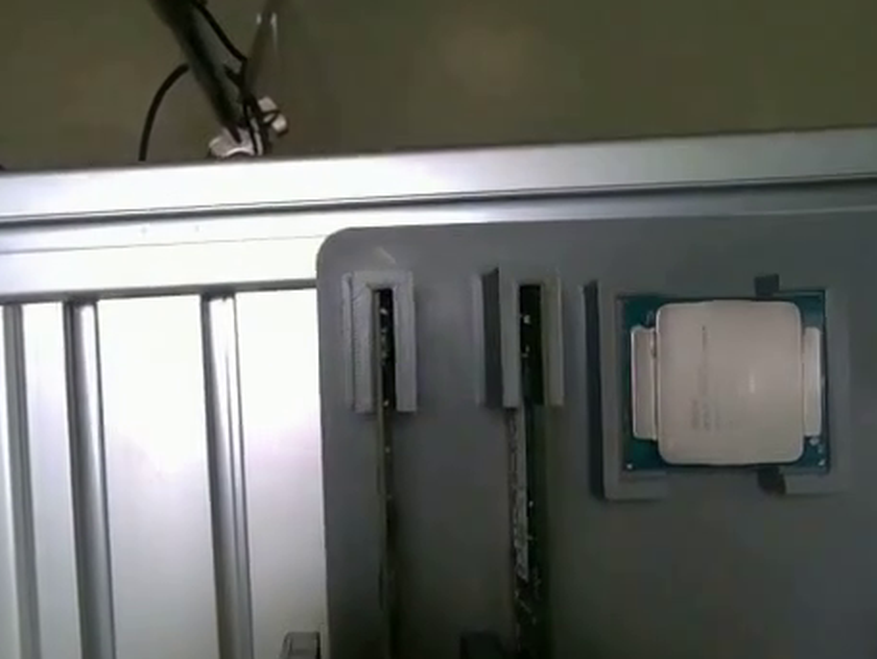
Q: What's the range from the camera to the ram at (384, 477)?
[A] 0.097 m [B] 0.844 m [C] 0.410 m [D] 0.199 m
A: D
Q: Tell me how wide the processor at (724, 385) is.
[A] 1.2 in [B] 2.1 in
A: B
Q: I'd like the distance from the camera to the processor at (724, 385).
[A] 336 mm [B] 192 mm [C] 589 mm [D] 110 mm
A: B
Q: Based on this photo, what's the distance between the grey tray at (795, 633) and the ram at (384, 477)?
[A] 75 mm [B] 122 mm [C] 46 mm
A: B
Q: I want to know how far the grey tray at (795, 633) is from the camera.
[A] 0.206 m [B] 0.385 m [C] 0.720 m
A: A
